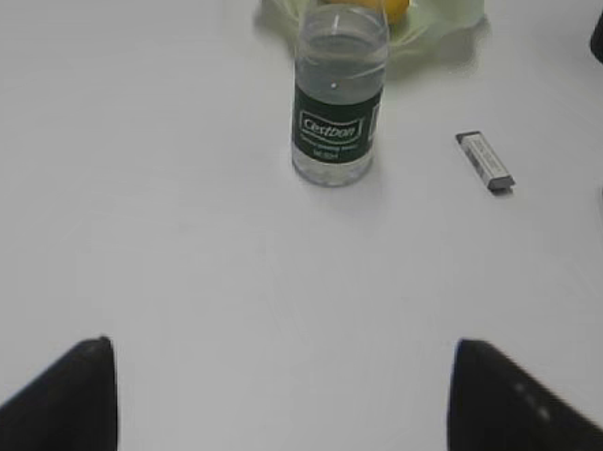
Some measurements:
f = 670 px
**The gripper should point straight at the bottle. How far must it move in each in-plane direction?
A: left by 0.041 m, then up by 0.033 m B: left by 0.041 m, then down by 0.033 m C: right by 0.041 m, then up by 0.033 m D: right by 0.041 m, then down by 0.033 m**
C

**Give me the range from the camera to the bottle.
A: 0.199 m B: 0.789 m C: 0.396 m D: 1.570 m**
C

